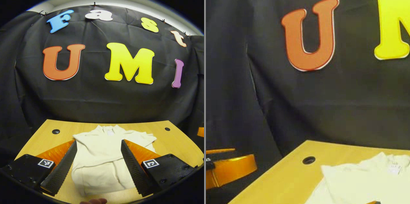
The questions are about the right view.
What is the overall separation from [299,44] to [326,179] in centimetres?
62.5

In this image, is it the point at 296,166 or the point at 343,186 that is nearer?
the point at 343,186

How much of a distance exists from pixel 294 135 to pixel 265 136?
18.6 cm

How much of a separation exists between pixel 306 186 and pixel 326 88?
429 mm

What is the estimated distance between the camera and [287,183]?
0.696 m

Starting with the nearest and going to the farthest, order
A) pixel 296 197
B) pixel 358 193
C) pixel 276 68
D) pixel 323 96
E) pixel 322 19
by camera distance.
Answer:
pixel 358 193 → pixel 296 197 → pixel 322 19 → pixel 323 96 → pixel 276 68

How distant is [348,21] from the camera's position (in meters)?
0.691

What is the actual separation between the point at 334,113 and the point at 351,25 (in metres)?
0.393

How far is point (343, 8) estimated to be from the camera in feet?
2.268

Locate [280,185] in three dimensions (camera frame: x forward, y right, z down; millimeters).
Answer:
(698, -133, 315)

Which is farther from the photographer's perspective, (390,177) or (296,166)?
(296,166)

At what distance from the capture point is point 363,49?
0.673m

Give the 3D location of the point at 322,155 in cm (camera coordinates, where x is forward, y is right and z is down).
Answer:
(83.6, 4.7, 24.2)

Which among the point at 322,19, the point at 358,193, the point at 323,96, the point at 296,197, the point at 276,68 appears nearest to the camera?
the point at 358,193

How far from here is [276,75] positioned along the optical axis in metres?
1.063

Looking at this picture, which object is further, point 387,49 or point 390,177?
point 387,49

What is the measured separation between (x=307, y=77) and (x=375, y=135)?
399mm

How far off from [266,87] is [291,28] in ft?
1.254

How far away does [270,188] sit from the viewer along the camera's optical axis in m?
0.694

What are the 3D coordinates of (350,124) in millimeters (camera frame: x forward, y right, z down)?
(821, 169, 102)

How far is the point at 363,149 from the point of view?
2.552 ft

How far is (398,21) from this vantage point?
552 mm

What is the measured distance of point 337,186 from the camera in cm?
52.0
